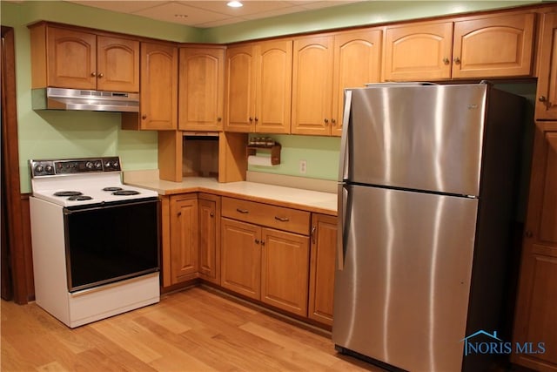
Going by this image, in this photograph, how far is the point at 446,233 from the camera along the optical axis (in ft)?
7.76

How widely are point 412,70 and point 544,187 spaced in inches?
41.2

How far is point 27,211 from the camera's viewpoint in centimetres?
353

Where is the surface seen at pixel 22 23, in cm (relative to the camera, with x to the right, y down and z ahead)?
(-189, -119, 341)

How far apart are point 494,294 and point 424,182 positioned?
85 centimetres

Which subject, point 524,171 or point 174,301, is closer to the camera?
point 524,171

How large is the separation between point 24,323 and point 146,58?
7.27 feet

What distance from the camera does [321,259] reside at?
3.12 metres

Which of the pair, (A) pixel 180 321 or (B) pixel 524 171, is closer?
(B) pixel 524 171

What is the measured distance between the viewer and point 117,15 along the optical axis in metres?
3.71

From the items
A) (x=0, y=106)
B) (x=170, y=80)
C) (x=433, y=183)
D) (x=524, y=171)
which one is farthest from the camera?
(x=170, y=80)

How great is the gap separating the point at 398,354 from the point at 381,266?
50 cm

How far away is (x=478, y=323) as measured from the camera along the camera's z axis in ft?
8.15

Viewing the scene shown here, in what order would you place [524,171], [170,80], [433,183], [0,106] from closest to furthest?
1. [433,183]
2. [524,171]
3. [0,106]
4. [170,80]

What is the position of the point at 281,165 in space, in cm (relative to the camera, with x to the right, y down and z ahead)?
(3, -18, 409)

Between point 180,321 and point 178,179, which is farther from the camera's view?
point 178,179

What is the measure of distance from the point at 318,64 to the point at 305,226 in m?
1.21

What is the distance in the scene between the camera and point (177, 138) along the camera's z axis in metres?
4.11

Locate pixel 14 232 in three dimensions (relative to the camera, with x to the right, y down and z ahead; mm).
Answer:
(-2000, 349, 3504)

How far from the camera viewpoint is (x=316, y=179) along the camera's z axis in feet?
12.5

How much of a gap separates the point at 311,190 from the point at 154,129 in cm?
143

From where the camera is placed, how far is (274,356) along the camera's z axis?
9.55 ft

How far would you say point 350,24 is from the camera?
3270 mm
